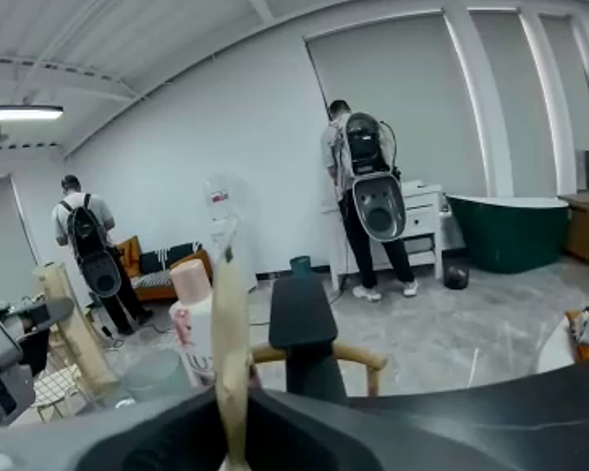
I want to know how far the spot at <186, 330> is from the camera. Measure in mm. Tell me briefly.
Answer: 185mm.
Give me the range from the camera to the spot at <26, 162>. Measure in mm. Tell me briefly.
Answer: 2409mm or so.
Check which of the spot at <384, 361> and the spot at <196, 114> is farther from the camera. Tell me briefly.
Answer: Probably the spot at <196, 114>.
What's the depth of the spot at <264, 125> in this frame? Measure in mm. Tell me briefly.
Answer: It's 2621mm away.
how far behind the spot at <28, 337>, depth-wise, is the spot at <96, 361>? Measure in mm. Tell me briefly.
Answer: 83mm farther.
